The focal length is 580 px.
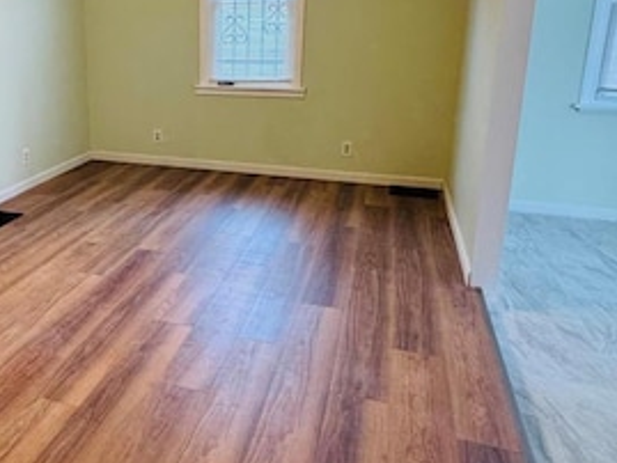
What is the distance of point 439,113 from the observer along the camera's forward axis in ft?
15.7

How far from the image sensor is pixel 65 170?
4.79 m

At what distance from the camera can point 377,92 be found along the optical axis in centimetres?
480

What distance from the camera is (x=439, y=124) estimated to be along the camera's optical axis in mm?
4828

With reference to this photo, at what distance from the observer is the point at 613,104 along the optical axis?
4.56m

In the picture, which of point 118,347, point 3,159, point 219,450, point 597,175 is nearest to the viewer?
point 219,450

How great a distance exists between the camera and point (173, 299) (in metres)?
2.82

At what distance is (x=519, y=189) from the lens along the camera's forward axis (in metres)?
4.82

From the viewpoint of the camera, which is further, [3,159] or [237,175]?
[237,175]

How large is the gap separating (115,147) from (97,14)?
1.25 metres

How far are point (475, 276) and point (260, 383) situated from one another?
1.43 m

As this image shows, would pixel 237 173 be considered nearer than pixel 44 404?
No

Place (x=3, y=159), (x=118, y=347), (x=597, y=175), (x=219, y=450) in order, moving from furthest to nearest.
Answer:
(x=597, y=175) > (x=3, y=159) > (x=118, y=347) > (x=219, y=450)

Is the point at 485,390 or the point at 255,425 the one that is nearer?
the point at 255,425

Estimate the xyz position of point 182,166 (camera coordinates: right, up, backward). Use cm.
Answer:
(-116, 59, -520)

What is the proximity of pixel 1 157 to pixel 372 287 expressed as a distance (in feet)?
9.03

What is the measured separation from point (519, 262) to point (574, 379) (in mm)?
1241

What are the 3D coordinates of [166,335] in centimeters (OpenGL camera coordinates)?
(-62, -45, -250)

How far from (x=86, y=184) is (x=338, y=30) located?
7.76ft

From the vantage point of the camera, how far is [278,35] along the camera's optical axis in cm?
477

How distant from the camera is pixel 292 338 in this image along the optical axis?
261 centimetres

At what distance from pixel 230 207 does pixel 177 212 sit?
0.39m

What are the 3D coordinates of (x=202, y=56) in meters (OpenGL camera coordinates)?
(-0.90, 1.51, -4.83)
